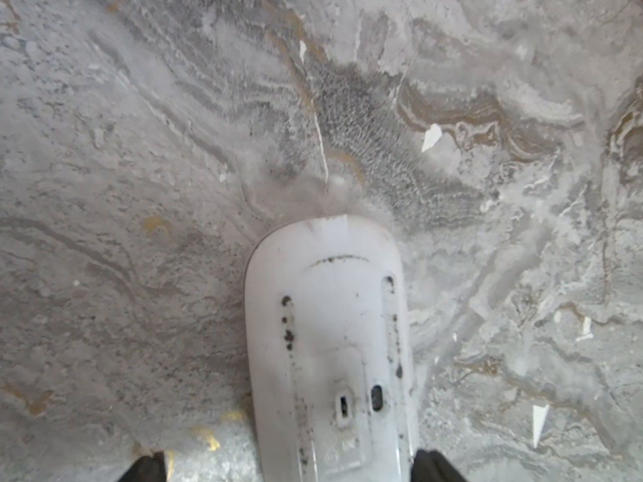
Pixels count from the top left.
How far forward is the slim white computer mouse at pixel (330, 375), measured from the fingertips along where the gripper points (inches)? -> Roughly 0.9 inches.
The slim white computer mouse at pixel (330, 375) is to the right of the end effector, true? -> yes
